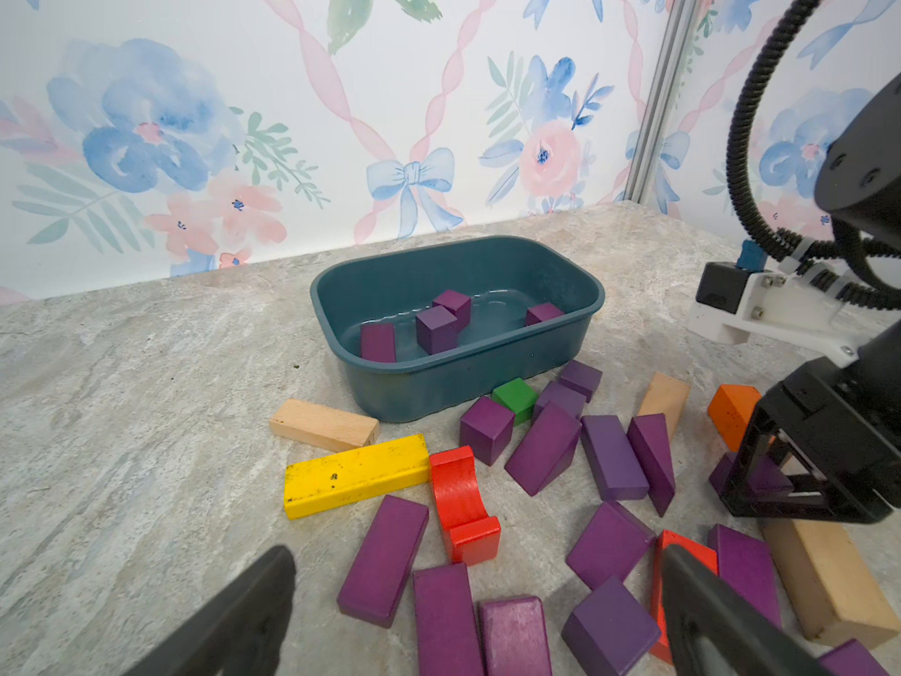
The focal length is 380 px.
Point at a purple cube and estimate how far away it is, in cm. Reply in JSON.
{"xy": [616, 538], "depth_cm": 21.3}
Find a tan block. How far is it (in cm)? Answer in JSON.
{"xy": [319, 426], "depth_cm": 27.0}
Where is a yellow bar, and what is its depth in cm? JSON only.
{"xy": [364, 472], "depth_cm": 24.3}
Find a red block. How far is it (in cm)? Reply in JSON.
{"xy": [469, 529], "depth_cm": 20.6}
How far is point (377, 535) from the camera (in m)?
0.214
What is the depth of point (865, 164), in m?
0.121
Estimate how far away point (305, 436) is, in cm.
27.0
